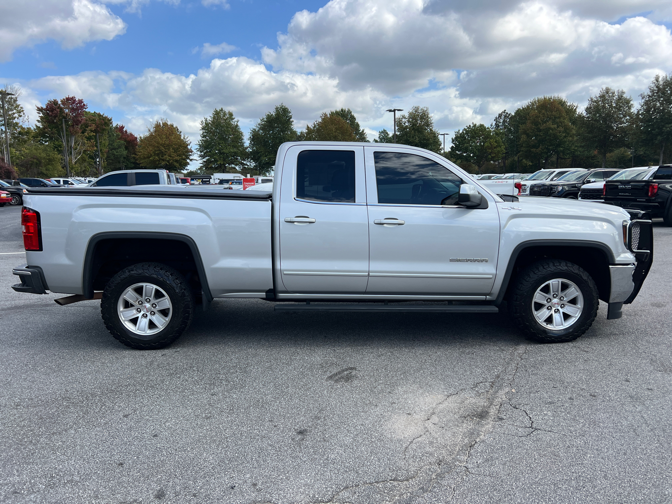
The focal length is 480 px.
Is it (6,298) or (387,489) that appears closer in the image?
(387,489)

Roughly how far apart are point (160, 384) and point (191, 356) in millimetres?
648

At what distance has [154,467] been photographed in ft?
9.05

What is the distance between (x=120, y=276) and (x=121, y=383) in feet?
3.53

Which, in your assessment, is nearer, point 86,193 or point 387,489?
point 387,489

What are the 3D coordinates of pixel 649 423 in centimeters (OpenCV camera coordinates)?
(207, 113, 320)

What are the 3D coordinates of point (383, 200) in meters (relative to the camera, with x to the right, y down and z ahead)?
(0.45, -0.49, 4.60)

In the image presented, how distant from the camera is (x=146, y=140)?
223 feet

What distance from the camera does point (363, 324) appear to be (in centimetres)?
552

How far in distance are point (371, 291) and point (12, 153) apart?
67.3m

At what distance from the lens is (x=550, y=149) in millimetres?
51656

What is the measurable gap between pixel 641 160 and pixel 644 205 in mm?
44174

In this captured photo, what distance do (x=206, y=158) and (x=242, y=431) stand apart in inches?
2646

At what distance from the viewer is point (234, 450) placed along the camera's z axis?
9.60 feet

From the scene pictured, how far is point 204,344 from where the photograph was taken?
485cm

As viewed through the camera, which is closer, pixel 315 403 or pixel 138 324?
pixel 315 403

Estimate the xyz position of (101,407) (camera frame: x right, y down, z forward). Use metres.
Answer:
(-1.69, 1.12, 3.49)

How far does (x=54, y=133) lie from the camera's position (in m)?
54.1

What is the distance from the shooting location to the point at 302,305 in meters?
4.70

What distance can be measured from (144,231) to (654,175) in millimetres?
15459

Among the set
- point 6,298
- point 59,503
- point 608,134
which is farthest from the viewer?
point 608,134

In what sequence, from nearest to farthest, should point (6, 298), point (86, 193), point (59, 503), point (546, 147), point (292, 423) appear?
point (59, 503) → point (292, 423) → point (86, 193) → point (6, 298) → point (546, 147)

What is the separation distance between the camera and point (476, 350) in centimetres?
463
